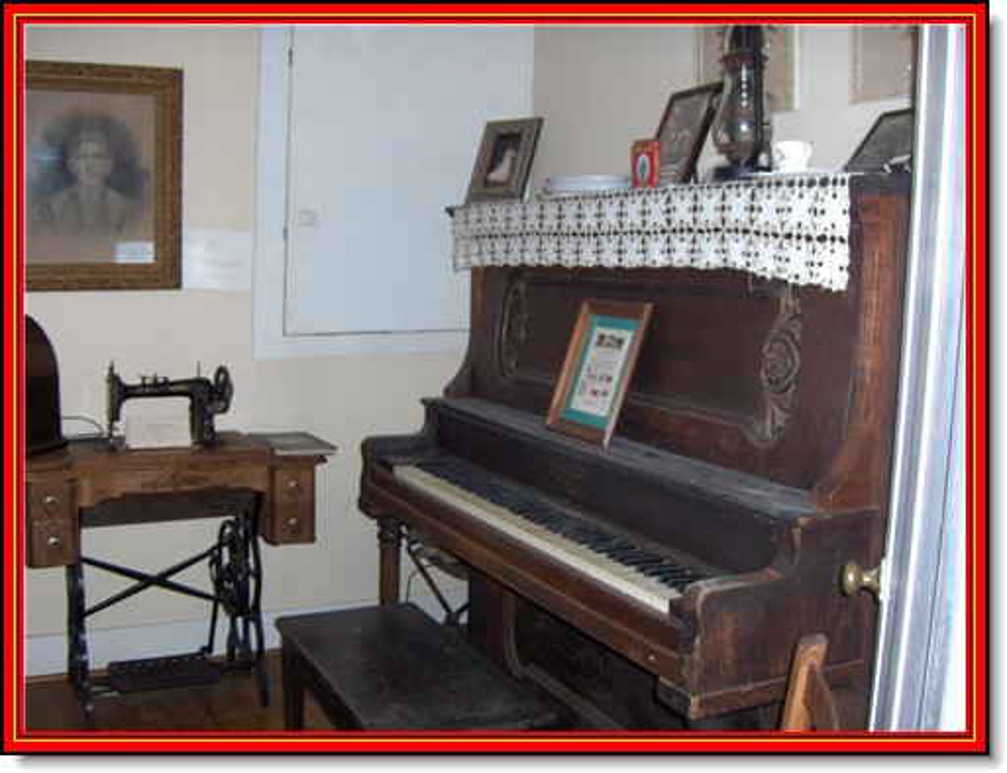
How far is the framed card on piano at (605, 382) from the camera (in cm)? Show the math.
Opposite edges: (619, 300), (575, 436)
Physical span ~ 33.2 cm
Apparent span = sqrt((619 - 575)**2 + (436 - 300)**2) = 143 px
Focal length ~ 1200 px
Depth = focal length * physical span / apparent span = 1200 * 33.2 / 143 = 278.6 cm
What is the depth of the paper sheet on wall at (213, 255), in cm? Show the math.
Opposite edges: (181, 259), (252, 259)
Physical span ~ 22.4 cm
Apparent span = 252 - 181 = 71 px
Depth = focal length * physical span / apparent span = 1200 * 22.4 / 71 = 378.6 cm
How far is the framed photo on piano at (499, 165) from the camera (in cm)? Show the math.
Opposite edges: (541, 117), (466, 202)
Physical span ~ 36.0 cm
Apparent span = sqrt((541 - 466)**2 + (202 - 117)**2) = 113 px
Depth = focal length * physical span / apparent span = 1200 * 36.0 / 113 = 382.3 cm
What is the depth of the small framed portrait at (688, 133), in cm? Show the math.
Opposite edges: (697, 86), (665, 185)
Physical span ~ 25.5 cm
Apparent span = sqrt((697 - 665)**2 + (185 - 86)**2) = 104 px
Depth = focal length * physical span / apparent span = 1200 * 25.5 / 104 = 294.2 cm
